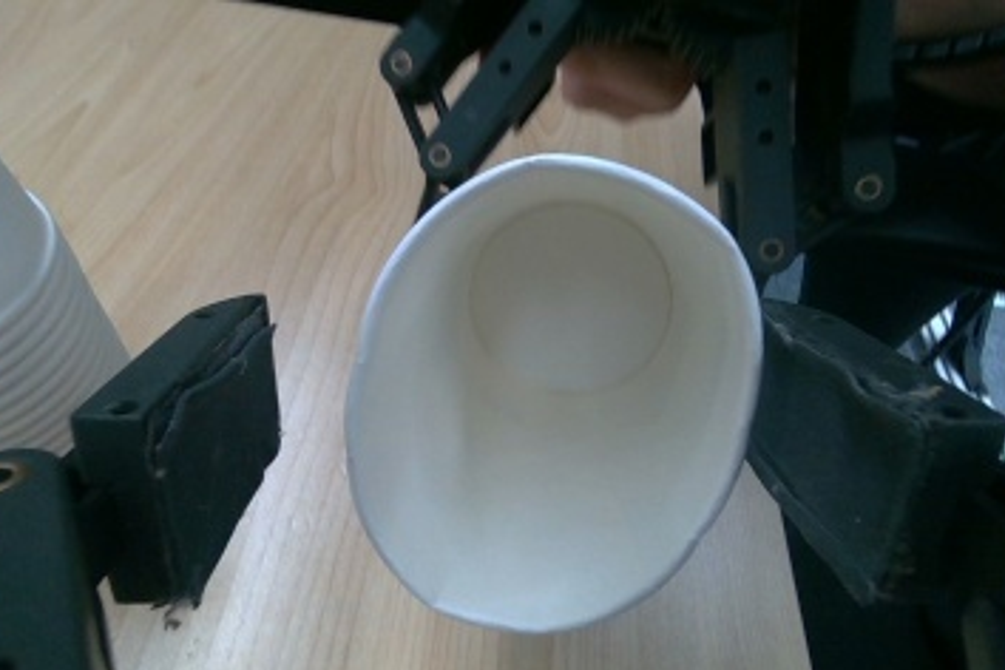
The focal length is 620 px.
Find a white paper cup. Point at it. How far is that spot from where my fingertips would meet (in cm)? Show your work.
Where the fingertips would meet: at (523, 351), depth ≈ 11.2 cm
White paper cup: at (557, 373), depth ≈ 13.1 cm
Forward = object depth - fingertip depth = 13.1 - 11.2 = 1.9 cm
Right of the fingertips ≈ 0.9 cm
Down from the fingertips ≈ 0.5 cm
Distance = √(forward² + right² + down²) = √(1.9² + 0.9² + 0.5²) = 2.2 cm
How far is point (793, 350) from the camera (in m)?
0.088
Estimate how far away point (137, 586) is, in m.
0.075
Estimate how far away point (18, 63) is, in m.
0.378
